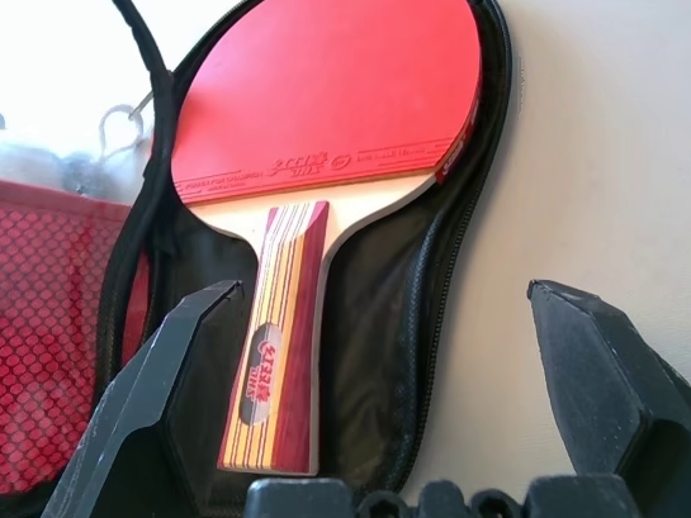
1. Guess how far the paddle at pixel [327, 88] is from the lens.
22.7 cm
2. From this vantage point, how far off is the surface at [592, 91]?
18.9 cm
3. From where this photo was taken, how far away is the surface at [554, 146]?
18.3 cm
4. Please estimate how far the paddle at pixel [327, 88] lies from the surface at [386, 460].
16.0 cm
